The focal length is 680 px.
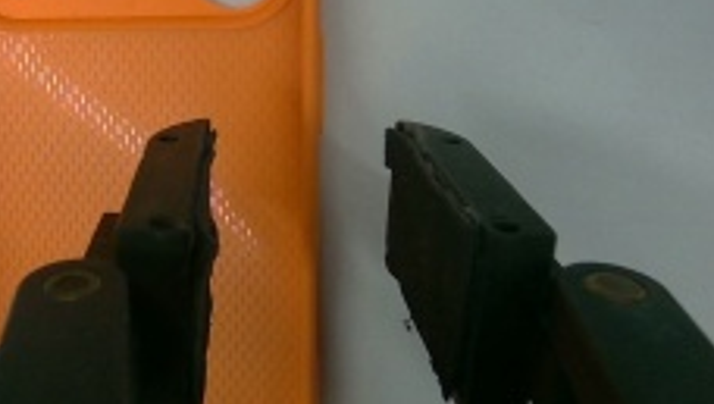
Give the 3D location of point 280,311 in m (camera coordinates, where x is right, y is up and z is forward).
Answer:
(-0.016, -0.022, 0.138)

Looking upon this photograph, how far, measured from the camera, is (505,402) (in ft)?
0.268

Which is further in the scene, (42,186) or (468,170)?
(42,186)

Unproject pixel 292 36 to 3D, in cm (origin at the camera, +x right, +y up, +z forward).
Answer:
(-1.2, 3.1, 12.6)

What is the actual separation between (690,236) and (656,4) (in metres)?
0.043

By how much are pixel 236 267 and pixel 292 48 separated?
0.045 meters

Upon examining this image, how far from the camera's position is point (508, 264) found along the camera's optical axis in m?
0.075

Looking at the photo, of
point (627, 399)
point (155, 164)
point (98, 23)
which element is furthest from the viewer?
point (98, 23)

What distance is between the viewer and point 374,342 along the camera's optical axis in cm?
14.2

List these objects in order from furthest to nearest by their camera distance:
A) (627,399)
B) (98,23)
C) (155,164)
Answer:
(98,23)
(155,164)
(627,399)

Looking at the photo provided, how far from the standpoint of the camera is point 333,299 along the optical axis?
140mm

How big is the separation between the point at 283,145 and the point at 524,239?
0.066 meters

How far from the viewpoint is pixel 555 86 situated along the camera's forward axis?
13.1 centimetres

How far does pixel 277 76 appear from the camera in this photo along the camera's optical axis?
0.127m

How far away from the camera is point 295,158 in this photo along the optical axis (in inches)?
5.17

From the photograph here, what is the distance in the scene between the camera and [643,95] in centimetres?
13.2

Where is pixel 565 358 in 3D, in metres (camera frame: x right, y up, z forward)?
(0.019, -0.015, 0.071)

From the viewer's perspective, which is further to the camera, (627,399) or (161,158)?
(161,158)

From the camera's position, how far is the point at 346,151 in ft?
0.435

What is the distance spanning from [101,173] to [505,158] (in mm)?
78

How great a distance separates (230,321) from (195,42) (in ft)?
0.185

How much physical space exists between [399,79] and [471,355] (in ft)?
0.212
